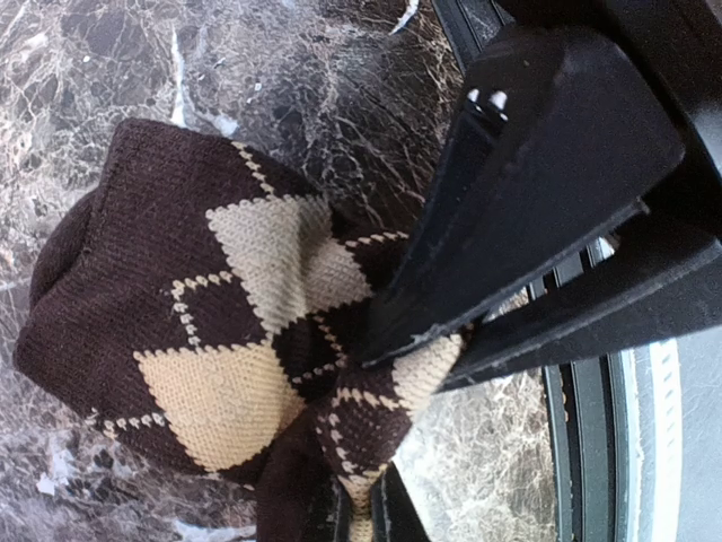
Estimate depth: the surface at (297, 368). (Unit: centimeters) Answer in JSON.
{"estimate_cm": 10}

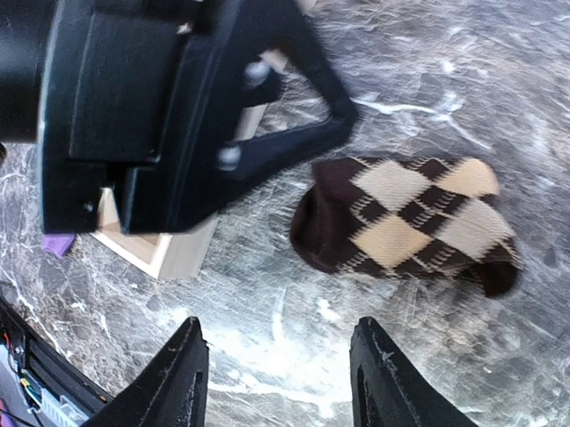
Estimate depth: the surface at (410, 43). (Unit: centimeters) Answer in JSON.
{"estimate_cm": 22}

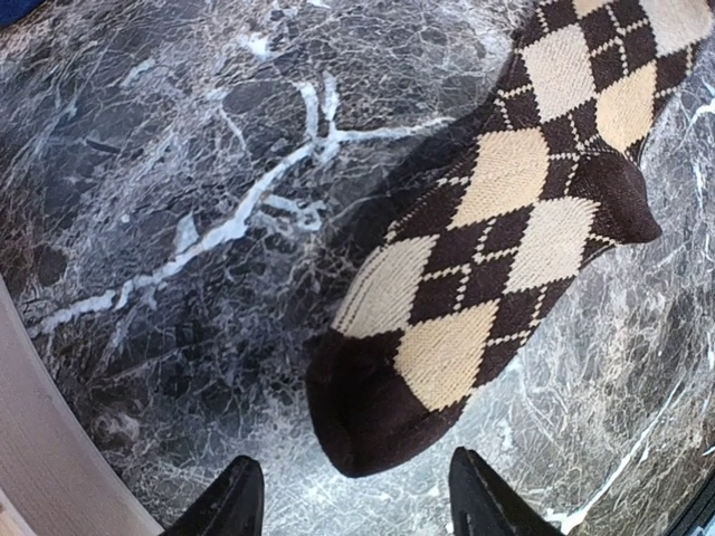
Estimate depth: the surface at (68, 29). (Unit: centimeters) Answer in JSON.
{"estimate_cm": 11}

